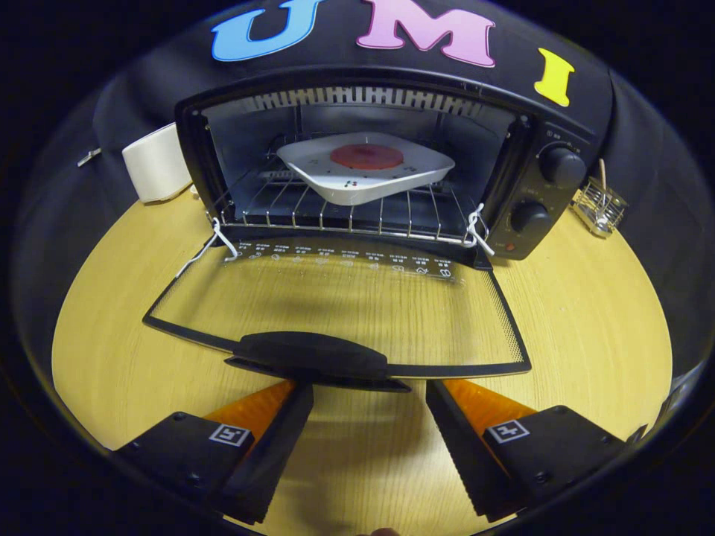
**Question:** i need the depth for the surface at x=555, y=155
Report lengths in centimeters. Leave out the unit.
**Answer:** 11.2

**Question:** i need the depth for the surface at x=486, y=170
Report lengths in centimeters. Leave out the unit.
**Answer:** 17.2

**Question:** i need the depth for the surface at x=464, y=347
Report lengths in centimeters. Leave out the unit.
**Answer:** 18.1

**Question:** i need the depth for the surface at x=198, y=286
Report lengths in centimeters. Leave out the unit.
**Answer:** 21.6

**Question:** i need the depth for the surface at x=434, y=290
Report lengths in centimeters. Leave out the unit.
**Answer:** 22.1

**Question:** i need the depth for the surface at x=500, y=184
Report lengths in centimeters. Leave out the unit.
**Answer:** 15.8

